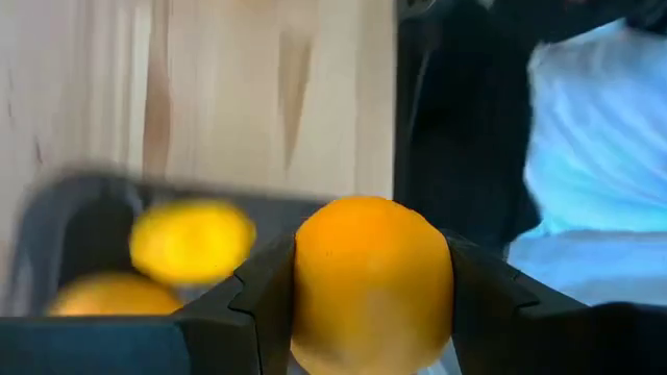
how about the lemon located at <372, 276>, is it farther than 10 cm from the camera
No
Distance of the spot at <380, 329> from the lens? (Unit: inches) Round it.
3
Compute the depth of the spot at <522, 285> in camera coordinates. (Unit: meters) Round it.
0.07
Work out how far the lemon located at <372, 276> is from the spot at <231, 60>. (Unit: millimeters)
223
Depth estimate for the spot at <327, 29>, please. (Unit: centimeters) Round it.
30
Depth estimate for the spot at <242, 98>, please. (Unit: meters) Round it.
0.26
